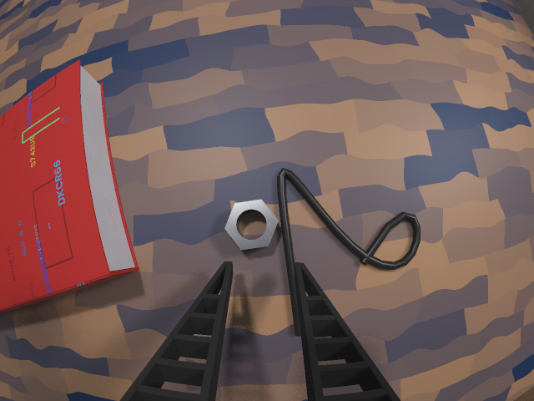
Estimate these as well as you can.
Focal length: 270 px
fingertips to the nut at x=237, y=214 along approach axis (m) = 0.02
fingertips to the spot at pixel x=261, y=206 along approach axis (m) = 0.02
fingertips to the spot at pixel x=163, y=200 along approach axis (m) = 0.04
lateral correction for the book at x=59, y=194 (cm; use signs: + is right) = -12
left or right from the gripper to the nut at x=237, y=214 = left
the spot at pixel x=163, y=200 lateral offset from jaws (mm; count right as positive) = -63
